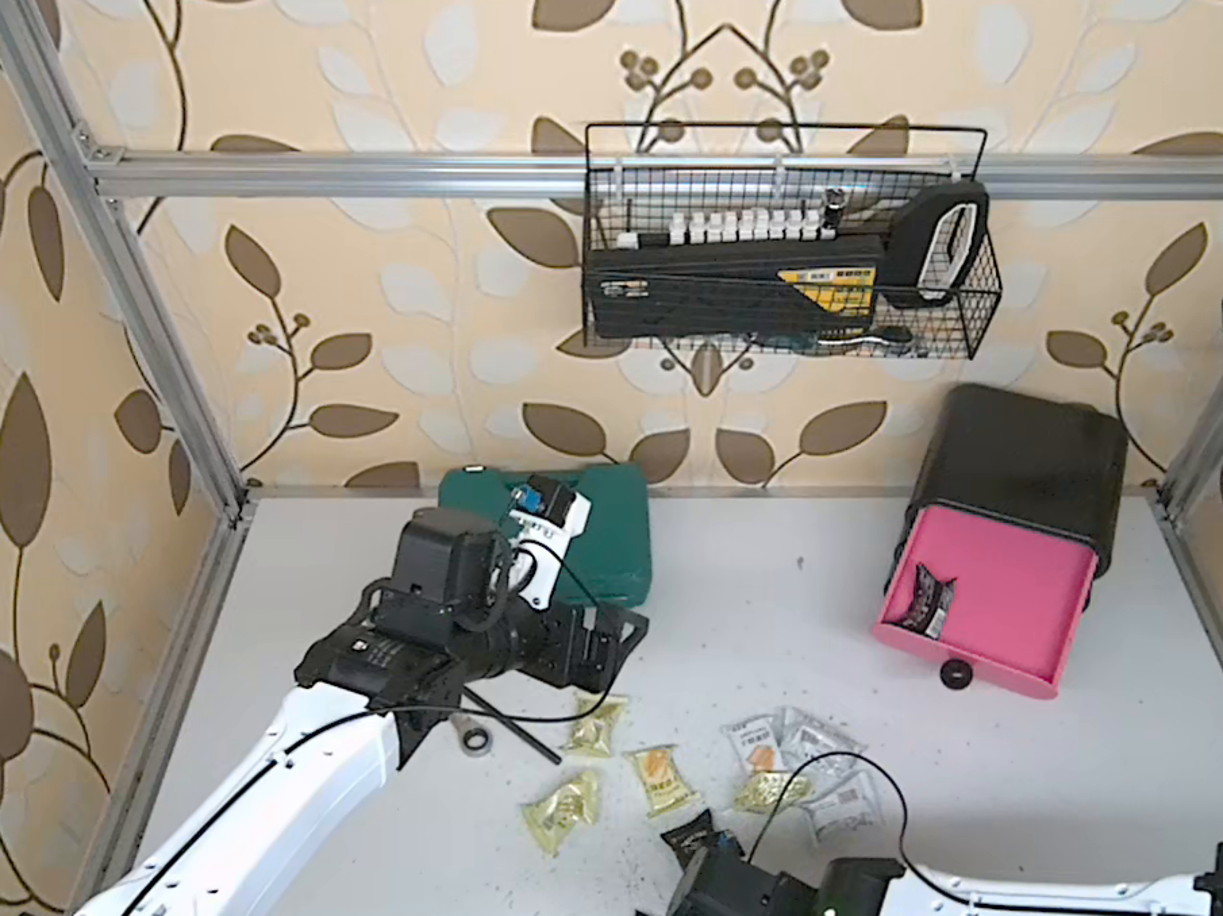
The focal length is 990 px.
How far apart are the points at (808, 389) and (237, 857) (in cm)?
84.6
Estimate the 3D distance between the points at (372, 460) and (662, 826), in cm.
59.6
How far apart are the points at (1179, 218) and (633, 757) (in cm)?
75.9
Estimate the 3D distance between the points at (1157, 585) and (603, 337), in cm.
71.5
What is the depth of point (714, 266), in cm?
82.9
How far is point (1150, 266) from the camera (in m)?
1.027
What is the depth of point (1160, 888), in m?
0.495
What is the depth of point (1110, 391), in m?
1.148
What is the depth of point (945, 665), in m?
0.935
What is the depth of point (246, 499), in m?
1.261
